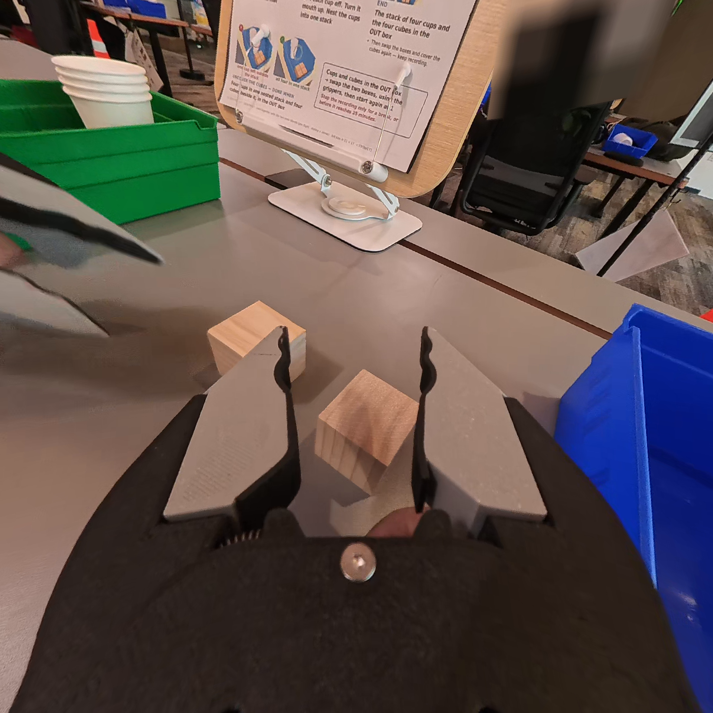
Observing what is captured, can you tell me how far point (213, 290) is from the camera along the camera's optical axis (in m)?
0.32

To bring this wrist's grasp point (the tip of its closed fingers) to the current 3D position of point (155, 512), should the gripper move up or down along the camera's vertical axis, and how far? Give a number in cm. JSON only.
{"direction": "down", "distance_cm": 4.6}

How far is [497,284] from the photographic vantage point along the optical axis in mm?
417

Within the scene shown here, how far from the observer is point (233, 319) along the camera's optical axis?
0.23 metres

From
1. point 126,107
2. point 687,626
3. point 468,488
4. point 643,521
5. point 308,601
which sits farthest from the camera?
point 126,107

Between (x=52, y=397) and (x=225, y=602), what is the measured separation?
263mm

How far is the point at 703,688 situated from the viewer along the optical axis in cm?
16.0

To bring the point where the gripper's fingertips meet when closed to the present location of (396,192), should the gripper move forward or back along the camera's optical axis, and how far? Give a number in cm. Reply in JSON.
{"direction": "forward", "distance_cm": 17.9}

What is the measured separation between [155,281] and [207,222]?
144mm

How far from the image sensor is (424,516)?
6.0 centimetres

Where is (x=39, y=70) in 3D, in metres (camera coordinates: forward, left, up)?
(0.822, 0.871, 0.785)

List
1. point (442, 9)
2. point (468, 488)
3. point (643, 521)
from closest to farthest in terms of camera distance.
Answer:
1. point (468, 488)
2. point (643, 521)
3. point (442, 9)

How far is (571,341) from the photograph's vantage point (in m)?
0.35

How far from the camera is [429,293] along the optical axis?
377 millimetres

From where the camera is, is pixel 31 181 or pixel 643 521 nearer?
pixel 643 521

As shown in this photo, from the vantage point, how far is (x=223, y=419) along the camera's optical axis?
82 millimetres

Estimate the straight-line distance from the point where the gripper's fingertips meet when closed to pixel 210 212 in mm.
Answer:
404

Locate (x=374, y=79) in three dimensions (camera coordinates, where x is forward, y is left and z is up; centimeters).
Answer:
(30.5, -1.9, 28.3)

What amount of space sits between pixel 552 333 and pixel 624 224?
12.827ft

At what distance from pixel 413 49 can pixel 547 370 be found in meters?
0.34

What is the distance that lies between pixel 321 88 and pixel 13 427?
0.41 m

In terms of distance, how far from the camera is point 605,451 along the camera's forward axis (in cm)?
16.5

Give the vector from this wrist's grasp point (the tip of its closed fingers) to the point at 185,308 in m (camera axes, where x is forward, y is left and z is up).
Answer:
(0.144, 0.168, 0.033)

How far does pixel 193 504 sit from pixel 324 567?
3.1 cm

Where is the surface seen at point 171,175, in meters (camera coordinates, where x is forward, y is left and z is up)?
(0.388, 0.239, 0.235)
